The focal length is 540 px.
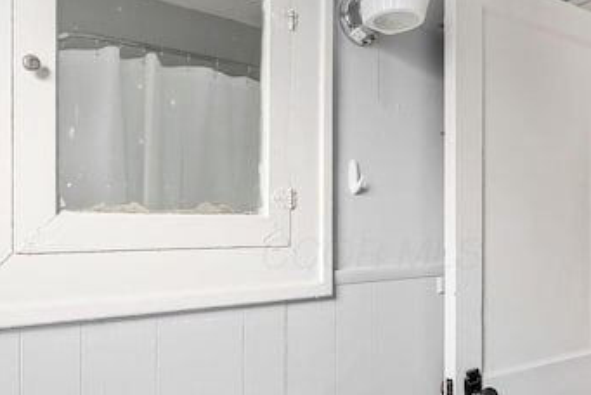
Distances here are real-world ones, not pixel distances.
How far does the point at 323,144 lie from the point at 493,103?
18.9 inches

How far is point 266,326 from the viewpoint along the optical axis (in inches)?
43.9

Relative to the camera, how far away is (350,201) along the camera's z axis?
1.25 meters

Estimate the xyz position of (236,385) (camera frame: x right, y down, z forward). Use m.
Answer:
(-0.12, 0.38, 1.07)

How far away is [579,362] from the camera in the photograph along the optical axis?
1.45 meters

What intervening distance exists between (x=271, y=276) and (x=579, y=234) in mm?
973

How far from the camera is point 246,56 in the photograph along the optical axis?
1.14 m

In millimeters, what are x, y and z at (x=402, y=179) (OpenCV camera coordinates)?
(274, -44, 1340)

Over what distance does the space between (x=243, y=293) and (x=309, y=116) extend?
406mm

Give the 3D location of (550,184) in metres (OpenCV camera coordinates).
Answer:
(0.72, -0.04, 1.44)

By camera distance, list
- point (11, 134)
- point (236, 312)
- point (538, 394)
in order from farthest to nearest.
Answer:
point (538, 394), point (236, 312), point (11, 134)

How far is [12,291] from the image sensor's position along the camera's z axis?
0.89 metres

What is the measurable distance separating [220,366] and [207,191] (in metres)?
0.34

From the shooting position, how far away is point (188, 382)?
103 centimetres

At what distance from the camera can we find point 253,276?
3.61ft

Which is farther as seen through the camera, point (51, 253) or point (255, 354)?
point (255, 354)

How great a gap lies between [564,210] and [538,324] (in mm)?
345

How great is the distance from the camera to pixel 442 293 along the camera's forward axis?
4.53 feet

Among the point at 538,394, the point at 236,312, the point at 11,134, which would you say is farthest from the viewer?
the point at 538,394

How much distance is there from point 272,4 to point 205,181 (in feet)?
1.32

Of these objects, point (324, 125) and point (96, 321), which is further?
point (324, 125)

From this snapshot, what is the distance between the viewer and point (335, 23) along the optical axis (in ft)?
4.14

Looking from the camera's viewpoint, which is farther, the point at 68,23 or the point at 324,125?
the point at 324,125
